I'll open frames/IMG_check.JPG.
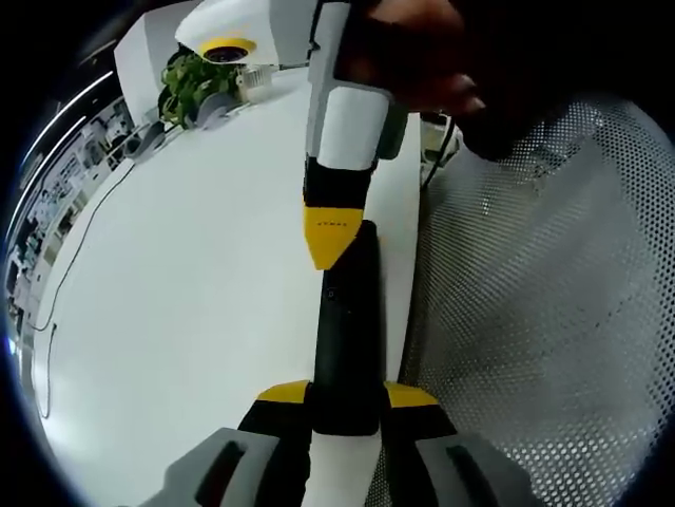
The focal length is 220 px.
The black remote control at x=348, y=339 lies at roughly 117 millimetres from the camera.
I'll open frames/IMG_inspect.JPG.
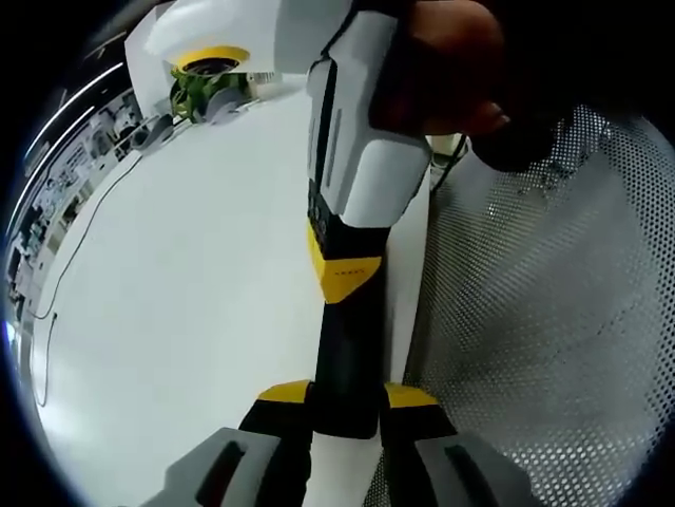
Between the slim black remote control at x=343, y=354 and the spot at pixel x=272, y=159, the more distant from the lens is the spot at pixel x=272, y=159.
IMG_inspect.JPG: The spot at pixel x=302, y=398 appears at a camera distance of 83 millimetres.
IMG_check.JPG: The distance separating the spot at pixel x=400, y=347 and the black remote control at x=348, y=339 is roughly 40 millimetres.
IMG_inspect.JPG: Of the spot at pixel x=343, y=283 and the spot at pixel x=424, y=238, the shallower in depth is the spot at pixel x=343, y=283.
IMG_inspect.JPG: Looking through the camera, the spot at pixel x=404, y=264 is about 169 millimetres away.
